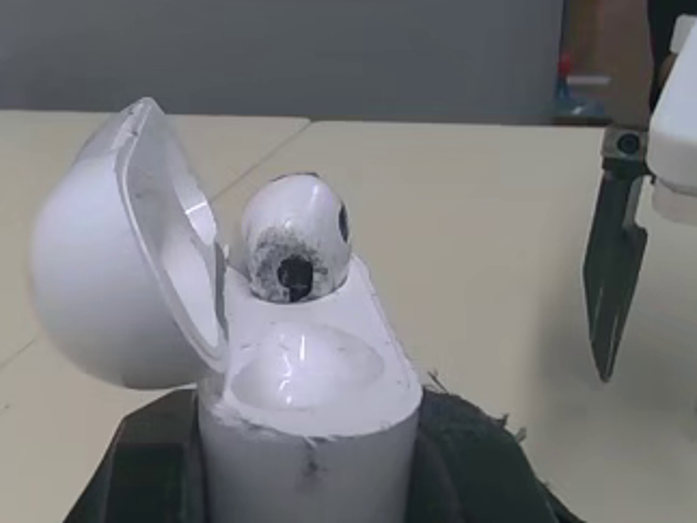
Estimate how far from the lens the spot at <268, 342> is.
7.8 cm
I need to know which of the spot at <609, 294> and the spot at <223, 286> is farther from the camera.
the spot at <609, 294>
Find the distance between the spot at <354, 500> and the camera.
7.4 cm
